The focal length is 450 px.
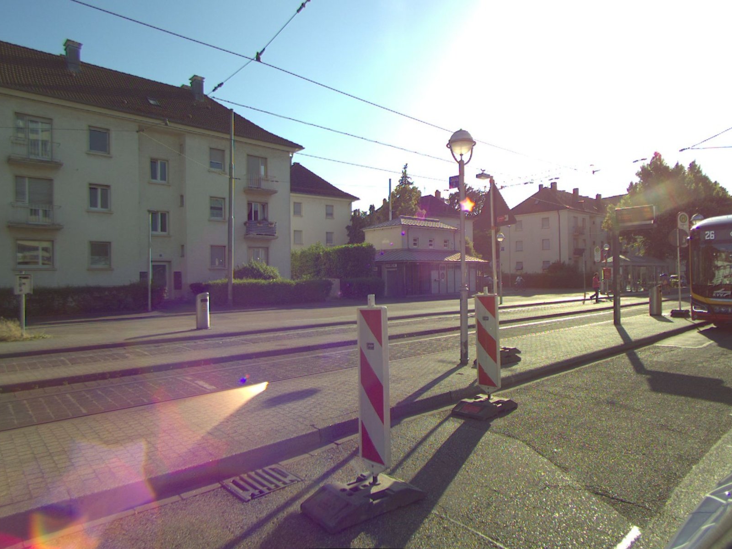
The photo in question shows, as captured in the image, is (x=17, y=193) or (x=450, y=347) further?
(x=17, y=193)

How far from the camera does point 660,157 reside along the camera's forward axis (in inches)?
2039

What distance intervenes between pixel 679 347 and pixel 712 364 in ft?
6.76

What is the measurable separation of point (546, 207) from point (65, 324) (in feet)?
195

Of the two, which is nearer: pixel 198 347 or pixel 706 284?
pixel 198 347

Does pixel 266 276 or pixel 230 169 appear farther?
pixel 266 276

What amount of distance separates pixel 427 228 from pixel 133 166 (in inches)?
871

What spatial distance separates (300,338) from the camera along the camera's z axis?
10.8 metres

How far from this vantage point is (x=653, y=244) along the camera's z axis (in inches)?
1979

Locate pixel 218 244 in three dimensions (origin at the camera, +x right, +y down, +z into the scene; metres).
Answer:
(-9.13, -1.77, 27.85)

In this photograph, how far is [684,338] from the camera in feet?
35.3

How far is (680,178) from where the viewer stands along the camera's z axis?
49.8 meters

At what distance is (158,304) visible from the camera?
21633 mm

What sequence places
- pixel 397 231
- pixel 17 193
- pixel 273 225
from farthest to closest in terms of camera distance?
pixel 397 231, pixel 273 225, pixel 17 193

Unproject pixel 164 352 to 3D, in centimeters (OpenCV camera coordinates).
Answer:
(-435, 163, 976)

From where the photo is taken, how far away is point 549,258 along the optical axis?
6292cm

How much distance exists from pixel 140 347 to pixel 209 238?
1763cm

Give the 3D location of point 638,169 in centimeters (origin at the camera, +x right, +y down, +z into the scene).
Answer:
(3141, -1160, 5295)

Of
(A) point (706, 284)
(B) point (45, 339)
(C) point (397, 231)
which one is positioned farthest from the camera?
(C) point (397, 231)

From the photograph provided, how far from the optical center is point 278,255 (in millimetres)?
30522

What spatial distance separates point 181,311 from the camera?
2077cm

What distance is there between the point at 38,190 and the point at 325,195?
3072 cm

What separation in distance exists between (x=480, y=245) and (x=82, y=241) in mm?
67247
